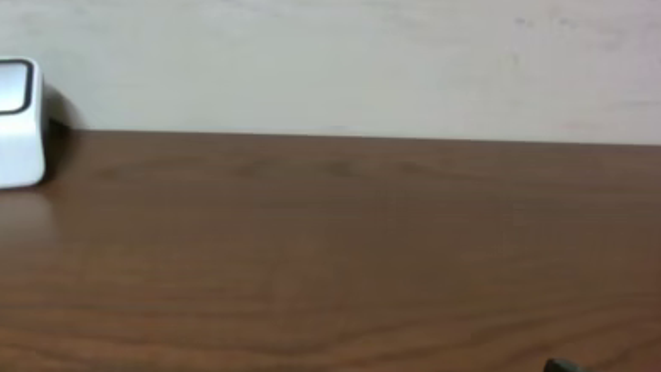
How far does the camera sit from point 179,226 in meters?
0.435

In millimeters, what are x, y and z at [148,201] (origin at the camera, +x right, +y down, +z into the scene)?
(-160, 13, 466)

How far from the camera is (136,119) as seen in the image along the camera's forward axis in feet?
1.940

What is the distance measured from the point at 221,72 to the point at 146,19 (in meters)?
0.092

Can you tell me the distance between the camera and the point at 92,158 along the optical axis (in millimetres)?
526

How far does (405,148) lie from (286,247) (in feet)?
0.768

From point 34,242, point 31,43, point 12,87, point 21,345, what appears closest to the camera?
point 21,345

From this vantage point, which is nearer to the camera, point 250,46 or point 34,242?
point 34,242

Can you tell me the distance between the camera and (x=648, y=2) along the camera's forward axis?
1.976 feet

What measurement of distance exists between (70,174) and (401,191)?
1.021 ft

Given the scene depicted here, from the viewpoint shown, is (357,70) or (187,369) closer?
(187,369)

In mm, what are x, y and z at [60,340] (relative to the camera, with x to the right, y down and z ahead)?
(-164, 94, 311)

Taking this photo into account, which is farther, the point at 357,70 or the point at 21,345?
the point at 357,70

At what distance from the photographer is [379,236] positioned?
45.2 centimetres

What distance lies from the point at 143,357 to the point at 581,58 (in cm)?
53.6

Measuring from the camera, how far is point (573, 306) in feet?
1.307

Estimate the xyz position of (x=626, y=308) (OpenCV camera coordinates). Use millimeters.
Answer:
(198, 84, 404)

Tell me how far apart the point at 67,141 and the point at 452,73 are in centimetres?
41.6

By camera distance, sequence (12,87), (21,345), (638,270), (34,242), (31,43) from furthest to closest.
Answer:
1. (31,43)
2. (12,87)
3. (638,270)
4. (34,242)
5. (21,345)

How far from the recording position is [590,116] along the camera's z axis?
65.6 cm

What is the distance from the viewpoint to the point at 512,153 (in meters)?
0.625

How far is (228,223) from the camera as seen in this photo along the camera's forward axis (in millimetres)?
445

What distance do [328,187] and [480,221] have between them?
0.133m
